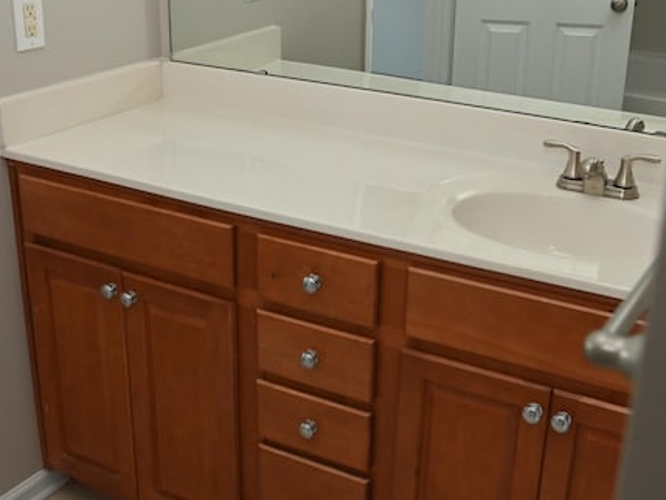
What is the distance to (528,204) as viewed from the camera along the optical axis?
1.85 m

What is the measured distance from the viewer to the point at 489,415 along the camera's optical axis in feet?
5.38

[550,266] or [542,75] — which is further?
[542,75]

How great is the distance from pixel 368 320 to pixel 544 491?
1.31 feet

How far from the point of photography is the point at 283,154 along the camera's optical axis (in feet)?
6.70

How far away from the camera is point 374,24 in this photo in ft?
7.12

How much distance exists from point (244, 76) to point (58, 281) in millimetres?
621

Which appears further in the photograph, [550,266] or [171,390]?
[171,390]

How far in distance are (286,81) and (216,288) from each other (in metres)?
0.58

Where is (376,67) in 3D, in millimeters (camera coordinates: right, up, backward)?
(94, 393, -2168)

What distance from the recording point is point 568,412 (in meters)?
1.56

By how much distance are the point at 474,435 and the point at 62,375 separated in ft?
3.16

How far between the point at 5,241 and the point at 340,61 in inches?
32.0

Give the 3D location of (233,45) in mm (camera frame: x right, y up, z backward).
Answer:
(-231, 473, -2335)

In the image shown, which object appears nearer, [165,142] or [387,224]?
[387,224]

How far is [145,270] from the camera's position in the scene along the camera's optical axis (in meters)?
1.94

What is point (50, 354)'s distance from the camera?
2166 mm

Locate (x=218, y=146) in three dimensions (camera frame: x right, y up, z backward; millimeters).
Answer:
(-239, 215, -2090)

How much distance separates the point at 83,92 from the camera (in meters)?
2.18

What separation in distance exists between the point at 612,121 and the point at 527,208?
26cm

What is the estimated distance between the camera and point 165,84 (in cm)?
239
